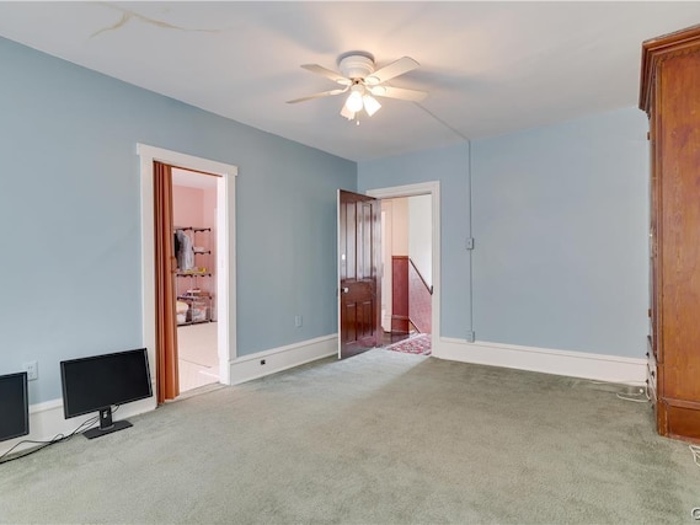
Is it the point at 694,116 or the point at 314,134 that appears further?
the point at 314,134

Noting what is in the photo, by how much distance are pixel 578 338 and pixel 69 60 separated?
4.96 metres

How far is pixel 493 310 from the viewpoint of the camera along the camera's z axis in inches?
178

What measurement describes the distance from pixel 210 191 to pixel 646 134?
7.53 metres

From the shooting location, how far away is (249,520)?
1.80m

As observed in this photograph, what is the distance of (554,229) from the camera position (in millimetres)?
4178

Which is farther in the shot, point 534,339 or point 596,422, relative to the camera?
point 534,339

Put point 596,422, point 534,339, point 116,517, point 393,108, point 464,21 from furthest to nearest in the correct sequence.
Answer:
point 534,339, point 393,108, point 596,422, point 464,21, point 116,517

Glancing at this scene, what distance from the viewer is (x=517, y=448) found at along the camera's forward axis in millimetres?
2495

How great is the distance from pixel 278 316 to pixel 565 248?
3113 millimetres

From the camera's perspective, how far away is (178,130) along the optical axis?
11.1 ft

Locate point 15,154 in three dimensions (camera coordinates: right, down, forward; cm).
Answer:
(-212, -69, 246)

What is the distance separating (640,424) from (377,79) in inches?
119

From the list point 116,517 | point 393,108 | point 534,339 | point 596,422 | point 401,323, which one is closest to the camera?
point 116,517

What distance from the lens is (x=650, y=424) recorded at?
2.82 metres

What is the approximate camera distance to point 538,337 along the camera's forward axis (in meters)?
4.26

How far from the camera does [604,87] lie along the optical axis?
3258mm

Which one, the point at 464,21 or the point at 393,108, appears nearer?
the point at 464,21

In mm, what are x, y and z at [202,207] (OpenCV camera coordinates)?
(-3233, -1212, 8560)

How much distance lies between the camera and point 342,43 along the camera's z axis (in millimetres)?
2486

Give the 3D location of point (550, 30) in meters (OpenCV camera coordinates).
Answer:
(1.22, -1.41, 2.42)

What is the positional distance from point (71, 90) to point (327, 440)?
9.80 ft

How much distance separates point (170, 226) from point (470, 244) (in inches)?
127
